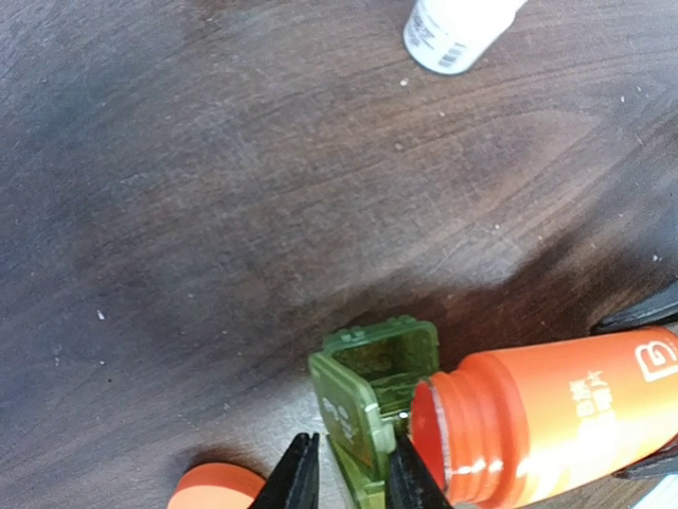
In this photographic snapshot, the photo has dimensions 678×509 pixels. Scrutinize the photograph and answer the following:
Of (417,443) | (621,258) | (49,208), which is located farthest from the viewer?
(621,258)

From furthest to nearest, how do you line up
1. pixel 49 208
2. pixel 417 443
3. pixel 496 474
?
pixel 49 208
pixel 417 443
pixel 496 474

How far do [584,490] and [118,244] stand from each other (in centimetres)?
28.3

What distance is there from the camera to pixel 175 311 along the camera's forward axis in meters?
0.130

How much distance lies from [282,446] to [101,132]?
0.157 m

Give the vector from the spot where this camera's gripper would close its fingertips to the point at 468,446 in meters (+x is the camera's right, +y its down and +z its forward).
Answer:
(0.029, -0.008, -0.015)

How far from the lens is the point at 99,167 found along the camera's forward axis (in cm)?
12.3

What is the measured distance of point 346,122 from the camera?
0.432 feet

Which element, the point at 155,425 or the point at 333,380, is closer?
the point at 333,380

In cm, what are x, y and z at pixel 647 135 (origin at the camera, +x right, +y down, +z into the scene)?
(17.2, -7.4, 14.6)

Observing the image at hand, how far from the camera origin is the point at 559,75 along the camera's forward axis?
138 mm

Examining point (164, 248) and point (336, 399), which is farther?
point (164, 248)

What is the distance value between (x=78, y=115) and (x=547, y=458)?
0.703 feet

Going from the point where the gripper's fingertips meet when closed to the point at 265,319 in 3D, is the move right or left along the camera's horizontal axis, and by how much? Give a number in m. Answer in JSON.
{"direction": "left", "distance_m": 0.033}

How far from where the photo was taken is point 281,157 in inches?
5.13

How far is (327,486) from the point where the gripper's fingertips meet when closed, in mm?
68

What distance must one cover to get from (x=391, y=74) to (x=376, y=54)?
0.037 ft

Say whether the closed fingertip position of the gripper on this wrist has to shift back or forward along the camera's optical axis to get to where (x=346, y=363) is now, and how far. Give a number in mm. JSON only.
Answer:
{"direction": "forward", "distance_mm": 42}

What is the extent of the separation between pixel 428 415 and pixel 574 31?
201mm

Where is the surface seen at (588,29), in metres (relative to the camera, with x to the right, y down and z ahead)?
(0.135, -0.132, 0.139)

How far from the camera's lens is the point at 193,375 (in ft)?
0.434

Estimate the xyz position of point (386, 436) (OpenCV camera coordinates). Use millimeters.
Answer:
(9, 40, 76)

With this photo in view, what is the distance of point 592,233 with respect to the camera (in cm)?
14.5

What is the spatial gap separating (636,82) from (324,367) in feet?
0.745

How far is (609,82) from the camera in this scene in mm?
141

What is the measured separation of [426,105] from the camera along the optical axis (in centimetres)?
13.4

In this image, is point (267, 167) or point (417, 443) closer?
point (417, 443)
